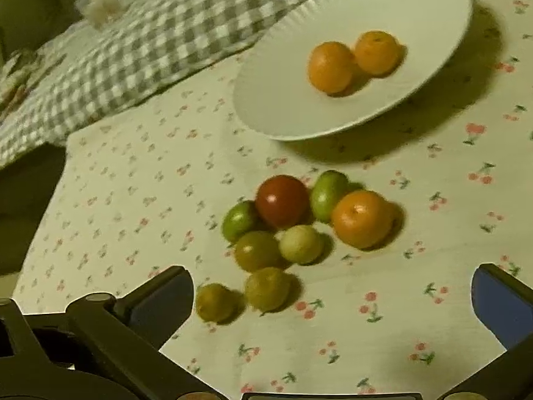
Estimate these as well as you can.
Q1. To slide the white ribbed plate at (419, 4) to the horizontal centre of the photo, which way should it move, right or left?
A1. left

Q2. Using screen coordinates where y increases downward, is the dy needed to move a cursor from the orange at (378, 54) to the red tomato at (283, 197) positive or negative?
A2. positive

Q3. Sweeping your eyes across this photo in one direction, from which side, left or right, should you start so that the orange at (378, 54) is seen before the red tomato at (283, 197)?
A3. right

